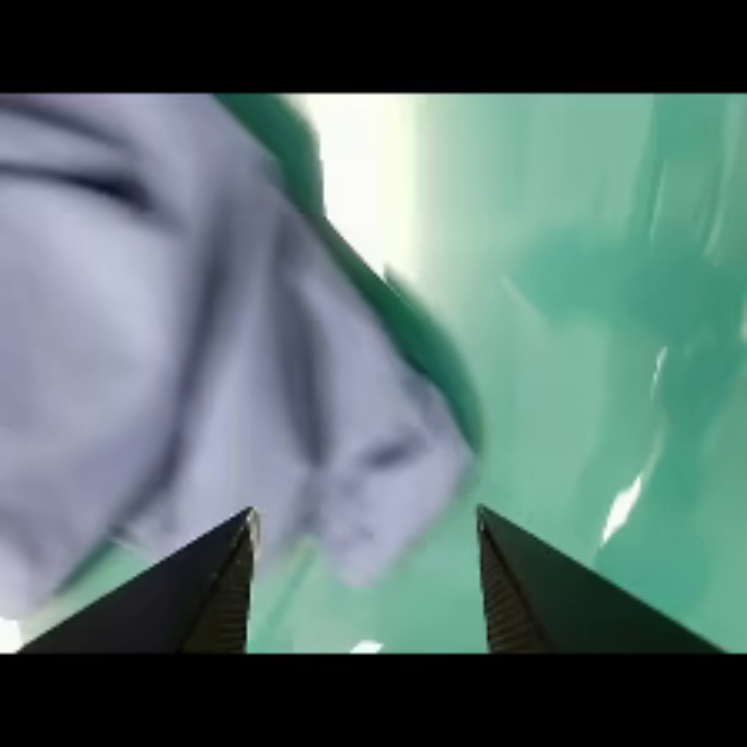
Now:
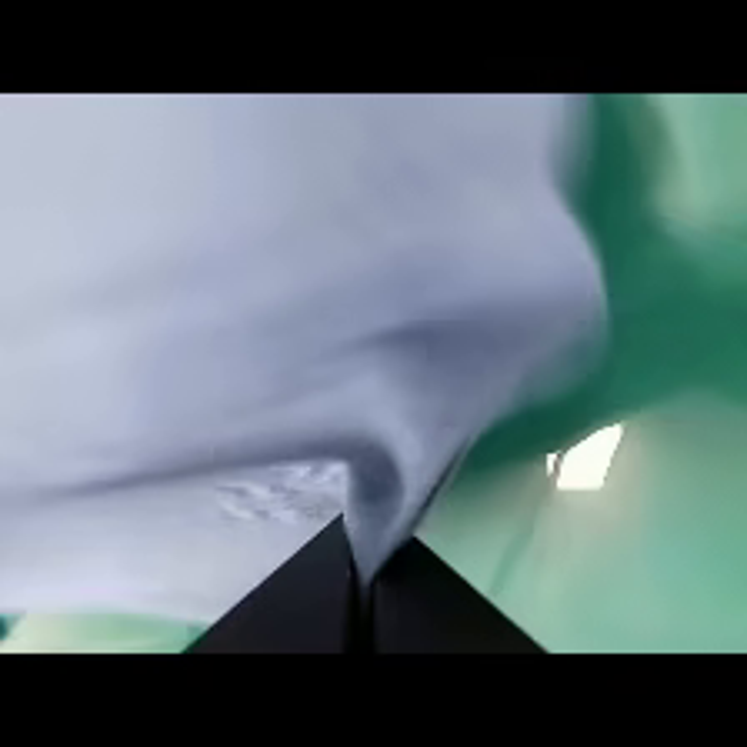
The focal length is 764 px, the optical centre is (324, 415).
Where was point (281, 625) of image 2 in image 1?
on the gripper
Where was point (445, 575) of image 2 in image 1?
on the gripper
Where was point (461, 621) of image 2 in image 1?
on the gripper
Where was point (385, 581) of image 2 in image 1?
on the gripper
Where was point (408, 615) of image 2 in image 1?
on the gripper
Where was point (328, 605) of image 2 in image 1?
on the gripper
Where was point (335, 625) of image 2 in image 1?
on the gripper
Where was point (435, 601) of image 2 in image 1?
on the gripper
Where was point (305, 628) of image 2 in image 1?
on the gripper
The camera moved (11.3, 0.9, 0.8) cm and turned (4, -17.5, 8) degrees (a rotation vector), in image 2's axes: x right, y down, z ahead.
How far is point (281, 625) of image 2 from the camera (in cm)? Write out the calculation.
In image 1: it moves with the camera, so can't triangulate
Estimated depth: about 11.1 cm
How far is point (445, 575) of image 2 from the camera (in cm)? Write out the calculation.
In image 1: it moves with the camera, so can't triangulate
Estimated depth: about 12.8 cm
